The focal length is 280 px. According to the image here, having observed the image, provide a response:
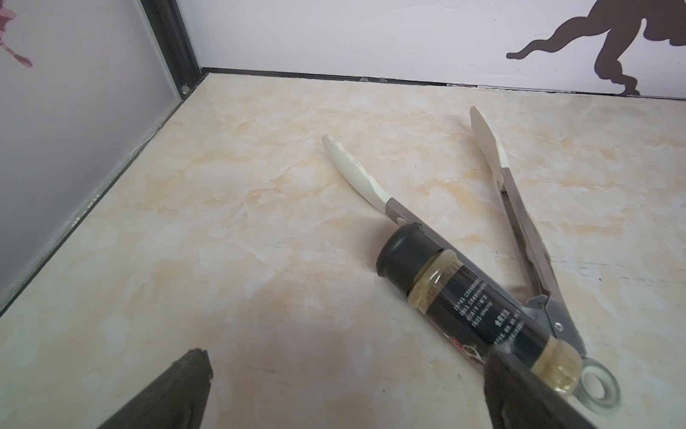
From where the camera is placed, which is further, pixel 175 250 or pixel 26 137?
pixel 26 137

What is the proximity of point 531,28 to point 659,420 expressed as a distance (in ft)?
1.295

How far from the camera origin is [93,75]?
293 mm

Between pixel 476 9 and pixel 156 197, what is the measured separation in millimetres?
415

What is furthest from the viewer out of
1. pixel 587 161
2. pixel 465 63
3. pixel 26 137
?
pixel 465 63

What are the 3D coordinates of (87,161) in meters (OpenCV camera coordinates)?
(-0.268, -0.052, 0.296)

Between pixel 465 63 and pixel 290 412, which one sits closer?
pixel 290 412

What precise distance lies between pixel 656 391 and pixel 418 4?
1.308 feet

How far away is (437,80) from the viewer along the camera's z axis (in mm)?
410

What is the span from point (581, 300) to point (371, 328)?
0.472ft

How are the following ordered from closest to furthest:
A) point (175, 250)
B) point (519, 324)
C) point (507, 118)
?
point (519, 324), point (175, 250), point (507, 118)

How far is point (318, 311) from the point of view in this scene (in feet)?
0.607

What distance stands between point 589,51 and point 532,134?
18.2 centimetres

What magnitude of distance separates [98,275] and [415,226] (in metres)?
0.219

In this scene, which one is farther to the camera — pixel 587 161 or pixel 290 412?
pixel 587 161

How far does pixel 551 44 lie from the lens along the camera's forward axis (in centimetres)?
36.9

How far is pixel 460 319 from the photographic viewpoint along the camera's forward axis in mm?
151

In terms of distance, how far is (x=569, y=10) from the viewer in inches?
13.52

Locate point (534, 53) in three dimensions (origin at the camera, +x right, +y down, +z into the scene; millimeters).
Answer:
(260, -205, 377)

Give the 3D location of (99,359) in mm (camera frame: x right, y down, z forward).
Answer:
(-141, 78, 167)

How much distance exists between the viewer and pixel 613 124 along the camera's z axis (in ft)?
1.061

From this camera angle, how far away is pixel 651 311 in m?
0.189

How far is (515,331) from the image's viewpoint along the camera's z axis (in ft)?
0.465
